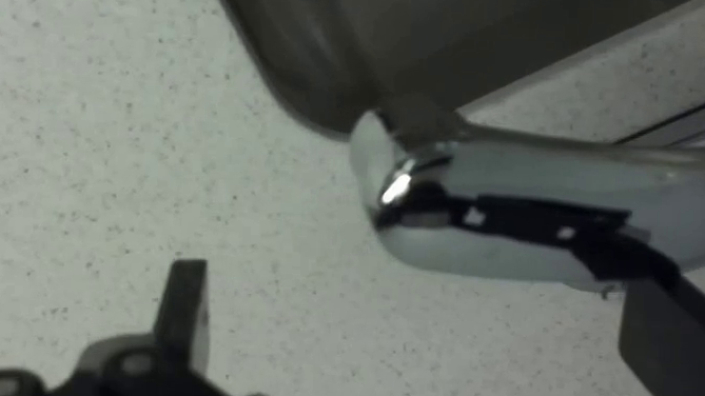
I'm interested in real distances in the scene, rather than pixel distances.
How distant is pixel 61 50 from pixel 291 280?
0.123 m

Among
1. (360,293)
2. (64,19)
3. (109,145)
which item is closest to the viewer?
(64,19)

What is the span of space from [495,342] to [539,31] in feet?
0.417

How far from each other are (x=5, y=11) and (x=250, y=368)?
0.171m

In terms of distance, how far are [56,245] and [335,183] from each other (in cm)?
10.9

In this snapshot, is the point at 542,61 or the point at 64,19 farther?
the point at 542,61

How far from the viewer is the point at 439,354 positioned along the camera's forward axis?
33.0cm

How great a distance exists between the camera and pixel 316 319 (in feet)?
1.033

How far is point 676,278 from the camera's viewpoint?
153 millimetres

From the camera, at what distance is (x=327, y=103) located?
29.2 centimetres

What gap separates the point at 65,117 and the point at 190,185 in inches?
1.99

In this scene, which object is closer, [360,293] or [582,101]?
[582,101]

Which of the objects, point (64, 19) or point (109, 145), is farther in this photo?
point (109, 145)

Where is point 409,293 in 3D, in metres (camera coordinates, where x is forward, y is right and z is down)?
(0.313, 0.022, 0.038)

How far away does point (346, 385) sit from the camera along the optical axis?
1.092 feet

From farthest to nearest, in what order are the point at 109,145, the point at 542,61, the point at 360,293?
1. the point at 360,293
2. the point at 542,61
3. the point at 109,145

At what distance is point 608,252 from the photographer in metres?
0.166

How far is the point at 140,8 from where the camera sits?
0.810ft

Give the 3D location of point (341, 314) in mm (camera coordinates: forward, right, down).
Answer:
(315, -5, 47)

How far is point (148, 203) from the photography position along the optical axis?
0.281m

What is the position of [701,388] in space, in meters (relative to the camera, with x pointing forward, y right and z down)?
(0.139, 0.058, 0.032)

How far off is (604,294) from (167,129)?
0.603 ft

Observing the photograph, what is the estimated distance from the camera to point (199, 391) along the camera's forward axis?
106 mm
